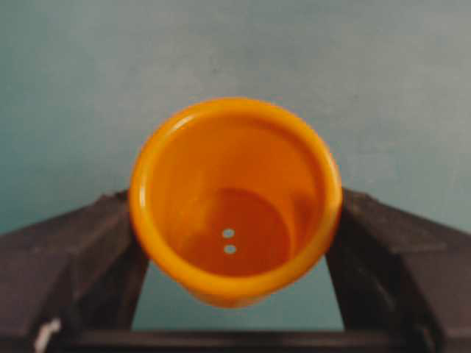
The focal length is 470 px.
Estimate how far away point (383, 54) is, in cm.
29.6
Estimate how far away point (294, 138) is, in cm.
13.4
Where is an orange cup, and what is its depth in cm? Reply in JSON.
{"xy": [236, 189], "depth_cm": 16.2}
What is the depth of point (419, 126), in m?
0.27
